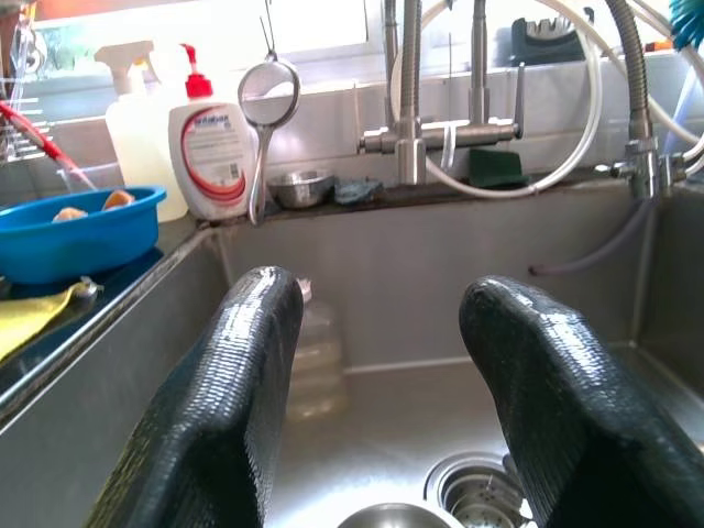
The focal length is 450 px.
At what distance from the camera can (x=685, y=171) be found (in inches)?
15.58

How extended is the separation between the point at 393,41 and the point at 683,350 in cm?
46.6

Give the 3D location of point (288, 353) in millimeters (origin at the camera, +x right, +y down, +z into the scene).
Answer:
(-13, 19, 87)

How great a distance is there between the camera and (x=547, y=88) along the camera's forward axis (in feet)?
1.69

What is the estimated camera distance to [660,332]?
1.702ft

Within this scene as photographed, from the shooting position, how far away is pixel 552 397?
63mm

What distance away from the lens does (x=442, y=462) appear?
0.45 m

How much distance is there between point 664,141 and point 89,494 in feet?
2.02

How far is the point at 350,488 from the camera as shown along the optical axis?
0.43 metres

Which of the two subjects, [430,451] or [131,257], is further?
[430,451]

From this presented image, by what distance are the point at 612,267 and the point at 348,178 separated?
345 mm

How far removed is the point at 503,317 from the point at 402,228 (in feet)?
1.46

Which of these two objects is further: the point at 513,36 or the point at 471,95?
the point at 513,36

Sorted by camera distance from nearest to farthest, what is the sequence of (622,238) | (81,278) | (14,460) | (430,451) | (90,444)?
1. (14,460)
2. (90,444)
3. (81,278)
4. (430,451)
5. (622,238)

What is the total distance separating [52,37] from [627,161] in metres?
0.67

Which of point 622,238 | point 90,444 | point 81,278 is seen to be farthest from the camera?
point 622,238

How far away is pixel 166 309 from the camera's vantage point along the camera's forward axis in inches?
14.98

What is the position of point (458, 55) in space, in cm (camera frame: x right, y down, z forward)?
(11.8, -23.6, 50.9)

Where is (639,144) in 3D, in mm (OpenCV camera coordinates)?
(242, -97, 374)

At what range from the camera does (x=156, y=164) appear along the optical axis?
50.9cm

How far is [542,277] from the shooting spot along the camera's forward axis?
1.790 feet

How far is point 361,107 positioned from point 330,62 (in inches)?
4.45

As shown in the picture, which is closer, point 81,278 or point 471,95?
point 81,278
